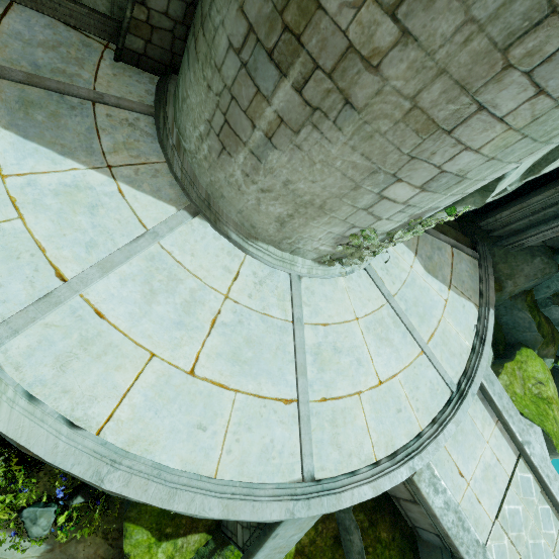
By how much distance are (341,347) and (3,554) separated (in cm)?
769

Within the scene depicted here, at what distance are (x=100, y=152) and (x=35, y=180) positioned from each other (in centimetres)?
111

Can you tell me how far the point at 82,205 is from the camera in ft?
16.3

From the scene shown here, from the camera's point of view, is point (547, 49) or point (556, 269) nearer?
point (547, 49)

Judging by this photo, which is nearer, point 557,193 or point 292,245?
point 292,245

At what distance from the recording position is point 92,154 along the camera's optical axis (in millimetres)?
5323

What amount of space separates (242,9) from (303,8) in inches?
37.1

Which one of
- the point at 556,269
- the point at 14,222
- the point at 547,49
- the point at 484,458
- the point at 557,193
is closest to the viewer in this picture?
the point at 547,49

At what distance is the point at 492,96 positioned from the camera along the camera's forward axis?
10.8 ft

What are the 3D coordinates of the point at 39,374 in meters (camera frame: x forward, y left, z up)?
(4.02, 3.07, -1.22)

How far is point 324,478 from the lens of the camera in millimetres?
5446

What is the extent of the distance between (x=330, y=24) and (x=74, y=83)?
472cm

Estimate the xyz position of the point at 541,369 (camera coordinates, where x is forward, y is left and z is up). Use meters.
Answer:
(10.43, -8.32, -2.88)

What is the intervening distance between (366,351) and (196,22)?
6.49 metres

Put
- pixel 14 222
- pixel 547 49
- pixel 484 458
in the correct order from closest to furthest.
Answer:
pixel 547 49
pixel 14 222
pixel 484 458

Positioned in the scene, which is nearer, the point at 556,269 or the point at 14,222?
the point at 14,222

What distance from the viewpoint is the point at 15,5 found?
552cm

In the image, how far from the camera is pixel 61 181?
4.94 meters

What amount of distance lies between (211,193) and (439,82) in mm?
3882

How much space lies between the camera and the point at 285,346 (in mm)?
5942

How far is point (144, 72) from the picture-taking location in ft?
20.9

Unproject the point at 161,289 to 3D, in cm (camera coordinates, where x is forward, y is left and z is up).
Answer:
(515, 191, -17)

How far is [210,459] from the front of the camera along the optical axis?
15.4 feet
